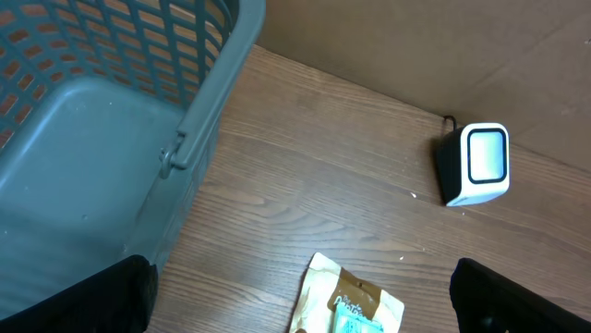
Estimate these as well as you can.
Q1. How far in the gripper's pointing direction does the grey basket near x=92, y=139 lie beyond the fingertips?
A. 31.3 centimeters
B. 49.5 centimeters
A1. A. 31.3 centimeters

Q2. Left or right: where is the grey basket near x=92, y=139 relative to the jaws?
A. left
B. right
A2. A. left

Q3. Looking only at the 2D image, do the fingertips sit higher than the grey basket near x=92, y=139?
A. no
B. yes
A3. A. no

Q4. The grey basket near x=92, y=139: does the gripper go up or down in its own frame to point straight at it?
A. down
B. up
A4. A. down

